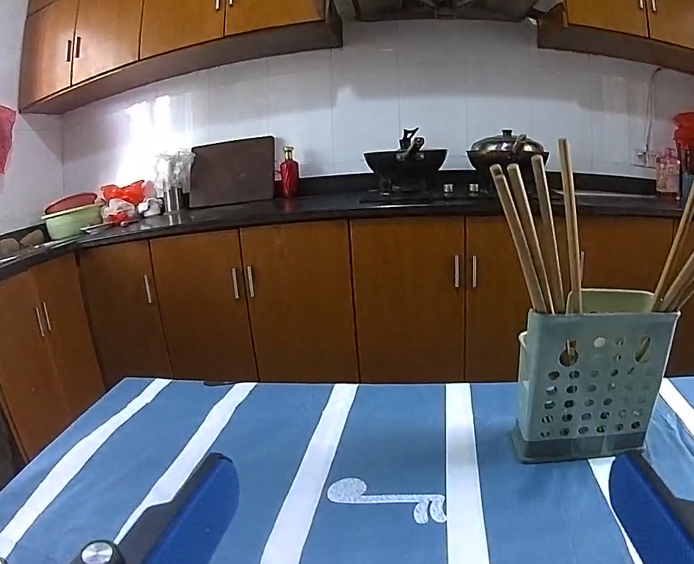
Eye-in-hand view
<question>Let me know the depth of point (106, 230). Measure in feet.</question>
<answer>about 5.7 feet</answer>
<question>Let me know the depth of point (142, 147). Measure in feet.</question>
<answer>about 6.8 feet</answer>
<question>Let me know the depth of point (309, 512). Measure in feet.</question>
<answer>about 1.1 feet</answer>
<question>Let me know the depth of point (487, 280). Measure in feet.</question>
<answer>about 4.8 feet</answer>
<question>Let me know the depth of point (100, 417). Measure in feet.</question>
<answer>about 1.6 feet</answer>
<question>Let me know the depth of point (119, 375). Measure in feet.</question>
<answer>about 5.7 feet</answer>
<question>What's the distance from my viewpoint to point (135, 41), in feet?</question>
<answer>about 5.2 feet</answer>
